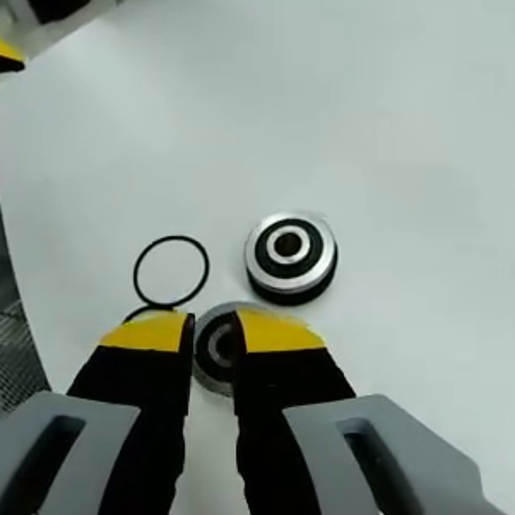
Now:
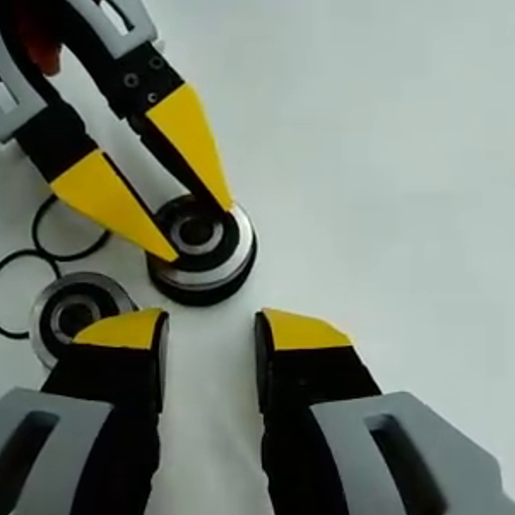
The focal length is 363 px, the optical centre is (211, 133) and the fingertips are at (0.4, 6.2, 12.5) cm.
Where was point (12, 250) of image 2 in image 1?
[124, 312]
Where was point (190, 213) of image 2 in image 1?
[279, 229]
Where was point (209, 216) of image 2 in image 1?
[295, 229]
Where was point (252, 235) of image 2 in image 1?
[332, 238]
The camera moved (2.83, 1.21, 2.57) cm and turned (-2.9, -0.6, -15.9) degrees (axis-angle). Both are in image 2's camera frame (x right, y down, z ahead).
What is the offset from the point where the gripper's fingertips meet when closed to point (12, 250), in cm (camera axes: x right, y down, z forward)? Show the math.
In image 1: (124, 312)
Lens distortion: too large to triangulate
Depth by eye ≈ 15.0 cm
Right of the camera ≈ -9.6 cm
Down from the camera ≈ 5.7 cm
Offset = (right, down, depth) − fingertips = (-9.6, 5.7, 15.0) − (0.4, 6.2, 12.5) = (-10.0, -0.5, 2.5) cm
Between the fingers? no
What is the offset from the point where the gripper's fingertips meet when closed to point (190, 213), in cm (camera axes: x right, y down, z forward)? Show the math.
In image 1: (279, 229)
Lens distortion: small
Corrected for the turn = (279, 229) rotated by (2.9, 0.6, 15.9) degrees = (256, 225)
Parallax in x = 256 − 190 = 66 px
Pixels from centre = 256 − 211 = 45 px
Depth = (focal length × move right − pixels from centre × move ahead) / parallax = (363 × 2.83 − 45 × 2.57) / 66 = (1027.29 − 115.65) / 66 = 911.64 / 66 = 13.8 cm
Right of the camera = (x − centre x) × depth / focal length = (190 − 211) × 13.8 / 363 = -0.8 cm
Down from the camera = (y − centre y) × depth / focal length = (213 − 133) × 13.8 / 363 = 3.0 cm
Offset = (right, down, depth) − fingertips = (-0.8, 3.0, 13.8) − (0.4, 6.2, 12.5) = (-1.2, -3.2, 1.3) cm
Between the fingers? no
